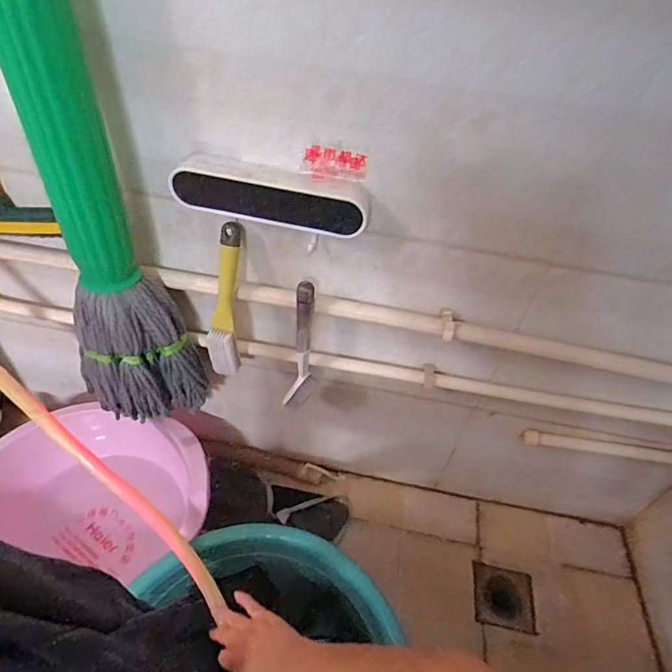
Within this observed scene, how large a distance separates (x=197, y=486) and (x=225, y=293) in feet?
1.148

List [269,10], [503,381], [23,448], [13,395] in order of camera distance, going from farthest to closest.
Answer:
1. [23,448]
2. [503,381]
3. [13,395]
4. [269,10]

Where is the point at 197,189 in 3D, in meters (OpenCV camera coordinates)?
(-0.159, -0.168, 0.520)

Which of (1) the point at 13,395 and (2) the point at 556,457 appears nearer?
(1) the point at 13,395

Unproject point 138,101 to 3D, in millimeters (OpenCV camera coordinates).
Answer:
(-216, -256, 495)

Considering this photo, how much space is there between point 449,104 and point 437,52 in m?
0.050

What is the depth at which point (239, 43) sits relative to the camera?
444 mm

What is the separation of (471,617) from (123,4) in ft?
3.303

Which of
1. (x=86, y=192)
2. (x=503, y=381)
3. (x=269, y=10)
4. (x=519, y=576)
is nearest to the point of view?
(x=269, y=10)

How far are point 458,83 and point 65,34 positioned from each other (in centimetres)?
36.1

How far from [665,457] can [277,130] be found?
79.3 centimetres

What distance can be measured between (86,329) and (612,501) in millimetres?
981

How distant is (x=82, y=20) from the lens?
44.6 centimetres

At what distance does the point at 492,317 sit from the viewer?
642 mm

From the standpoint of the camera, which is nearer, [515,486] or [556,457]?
[556,457]

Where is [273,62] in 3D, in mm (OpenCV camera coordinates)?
(-62, -271, 449)

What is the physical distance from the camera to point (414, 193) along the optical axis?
51.8 centimetres

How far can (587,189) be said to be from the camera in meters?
0.483

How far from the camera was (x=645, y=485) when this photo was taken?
840mm

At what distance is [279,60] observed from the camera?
446mm

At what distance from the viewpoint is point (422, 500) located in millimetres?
942

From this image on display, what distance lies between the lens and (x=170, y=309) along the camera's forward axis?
2.085ft

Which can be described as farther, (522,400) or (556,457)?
(556,457)
